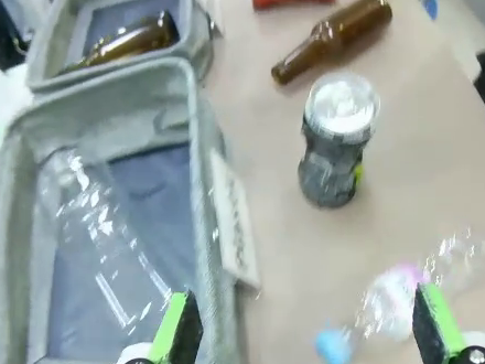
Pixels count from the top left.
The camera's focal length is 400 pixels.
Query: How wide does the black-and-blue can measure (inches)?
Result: ~1.9 in.
